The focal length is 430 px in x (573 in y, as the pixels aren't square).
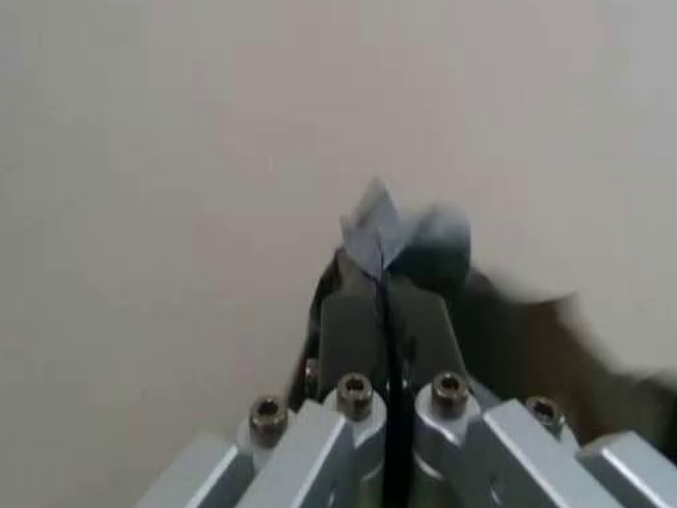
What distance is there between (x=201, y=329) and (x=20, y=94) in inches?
6.44

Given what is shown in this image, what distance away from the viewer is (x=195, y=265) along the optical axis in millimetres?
310

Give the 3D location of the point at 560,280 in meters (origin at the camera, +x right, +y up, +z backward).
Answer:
(0.237, -0.022, -0.450)

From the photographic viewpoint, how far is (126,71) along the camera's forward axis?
0.304 meters

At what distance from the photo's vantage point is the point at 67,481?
0.265 metres

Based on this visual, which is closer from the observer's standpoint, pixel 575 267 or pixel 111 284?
pixel 111 284

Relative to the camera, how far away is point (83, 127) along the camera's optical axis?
290mm

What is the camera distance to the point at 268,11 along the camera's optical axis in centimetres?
35.1

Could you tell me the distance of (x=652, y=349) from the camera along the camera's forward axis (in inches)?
19.60

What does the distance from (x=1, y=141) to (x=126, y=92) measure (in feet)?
0.260

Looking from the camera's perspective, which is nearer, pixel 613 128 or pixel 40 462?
pixel 40 462

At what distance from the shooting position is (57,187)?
28.0 cm

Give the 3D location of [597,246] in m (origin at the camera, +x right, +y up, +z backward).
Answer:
(0.292, 0.006, -0.477)

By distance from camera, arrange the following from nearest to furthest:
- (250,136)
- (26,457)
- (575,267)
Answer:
1. (26,457)
2. (250,136)
3. (575,267)

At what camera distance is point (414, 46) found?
0.405 m

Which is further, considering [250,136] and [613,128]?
[613,128]

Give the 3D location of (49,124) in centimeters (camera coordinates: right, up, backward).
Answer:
(-19.1, 6.4, -28.2)

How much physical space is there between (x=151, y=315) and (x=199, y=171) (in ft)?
0.279

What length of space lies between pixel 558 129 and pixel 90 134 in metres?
0.449

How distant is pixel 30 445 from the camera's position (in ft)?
0.853

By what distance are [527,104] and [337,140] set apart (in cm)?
22.4

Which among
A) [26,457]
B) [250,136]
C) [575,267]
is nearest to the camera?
[26,457]

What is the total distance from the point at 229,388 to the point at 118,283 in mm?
94
